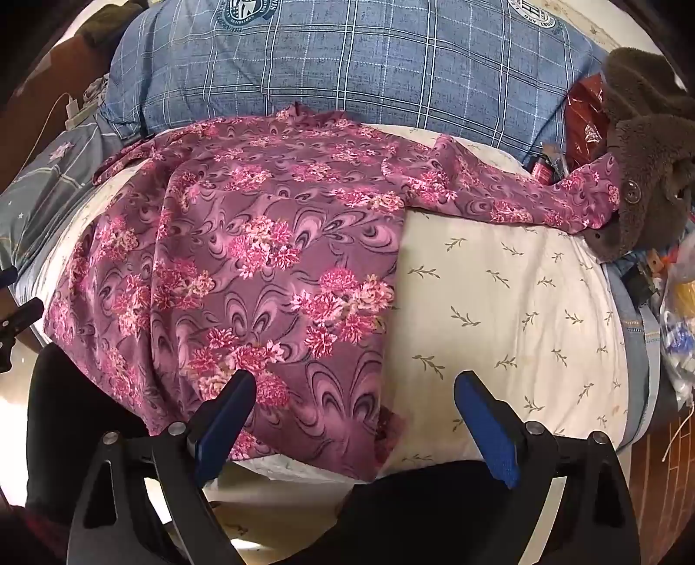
Depth reading at the bed at 500,304? I need it in cm. Answer in a sentence.
Answer:
Looking through the camera, the bed at 500,304 is about 19.4 centimetres away.
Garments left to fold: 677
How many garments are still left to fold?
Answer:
There are 677 garments left to fold.
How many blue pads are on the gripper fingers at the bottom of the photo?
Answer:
There are two blue pads.
I want to know how far the spot at pixel 416,92 is from the camera. I need it in cm. Answer in a sentence.
Answer:
The camera is separated from the spot at pixel 416,92 by 34.6 centimetres.
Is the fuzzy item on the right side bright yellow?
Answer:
No, it's brown.
Which one is deeper in the image, the spot at pixel 148,321 or the spot at pixel 213,232? Answer in a sentence.
Answer:
Between the spot at pixel 213,232 and the spot at pixel 148,321, the greater distance from the camera belongs to the spot at pixel 213,232.
How far does the spot at pixel 418,107 lie from the point of view of this shot? I need it in cm. Answer in a sentence.
Answer:
The estimated depth of the spot at pixel 418,107 from the camera is 36.2 centimetres.
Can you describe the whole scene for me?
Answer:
A floral garment in purple and pink is spread out on a bed with a cream sheet patterned with small leafy sprigs. A blue plaid bundle lies behind it, with a brown fuzzy item and other clutter off to the right. Dark gripper fingers with blue pads reach in from the bottom edge.
